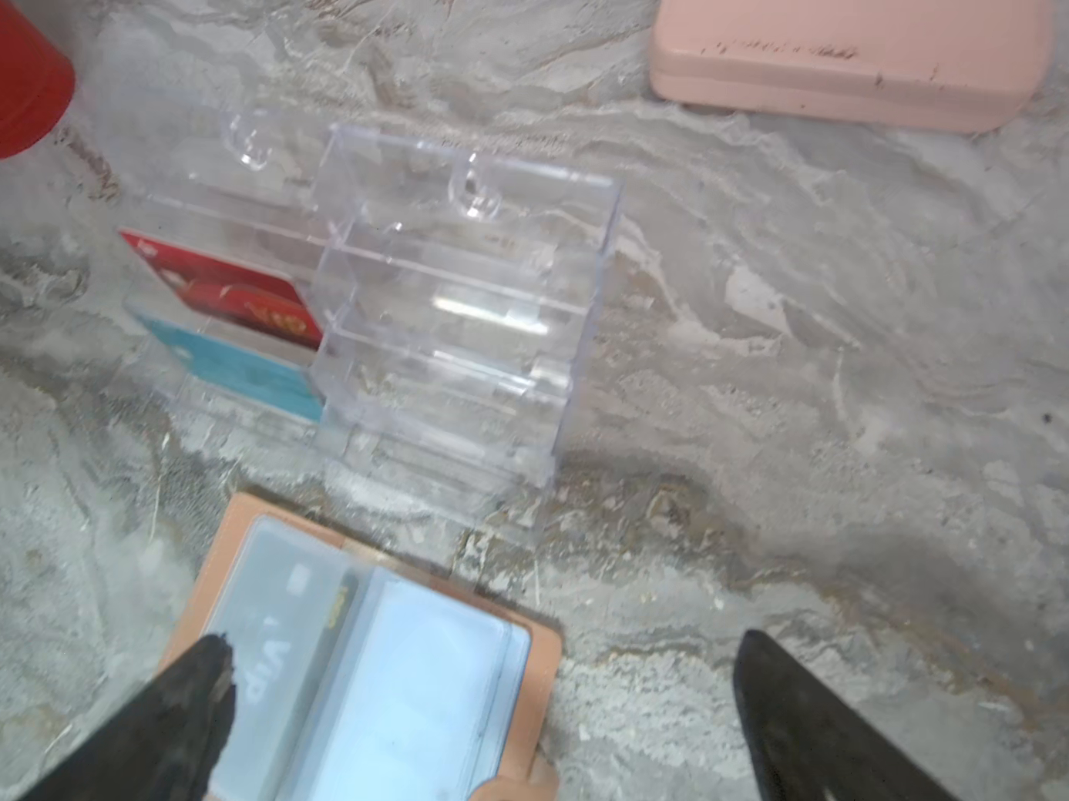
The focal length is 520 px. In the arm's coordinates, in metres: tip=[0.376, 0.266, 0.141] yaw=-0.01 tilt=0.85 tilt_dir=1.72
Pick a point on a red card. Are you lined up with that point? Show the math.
Red card: at (225, 290)
Where the gripper would land if it went straight down: (542, 621)
Gap right in the picture ≈ -0.127 m
Gap up in the picture ≈ 0.121 m
Picture right, in the arm's axes = (cos(yaw), sin(yaw)) = (cos(-0.01), sin(-0.01)) = (1.000, -0.010)
Picture up, in the arm's axes = (-sin(yaw), cos(yaw)) = (0.010, 1.000)
Move = gap right × picture right + gap up × picture up = -0.127 × (1.000, -0.010) + 0.121 × (0.010, 1.000) = (-0.126, 0.122) m
New position = tip + move = (0.376, 0.266) + (-0.126, 0.122) = (0.250, 0.388) m
Length of the move = √((-0.126)² + 0.122²) = 0.175 m
Lined up (within 0.02 m)? 0.175 ≥ 0.02, so no
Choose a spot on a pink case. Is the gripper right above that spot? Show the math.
Pink case: at (832, 37)
Where the gripper would land if it went straight down: (542, 621)
Gap right in the picture ≈ 0.146 m
Gap up in the picture ≈ 0.237 m
Picture right, in the arm's axes = (cos(yaw), sin(yaw)) = (cos(-0.01), sin(-0.01)) = (1.000, -0.010)
Picture up, in the arm's axes = (-sin(yaw), cos(yaw)) = (0.010, 1.000)
Move = gap right × picture right + gap up × picture up = 0.146 × (1.000, -0.010) + 0.237 × (0.010, 1.000) = (0.148, 0.236) m
New position = tip + move = (0.376, 0.266) + (0.148, 0.236) = (0.524, 0.502) m
Length of the move = √(0.148² + 0.236²) = 0.279 m
Lined up (within 0.02 m)? 0.279 ≥ 0.02, so no
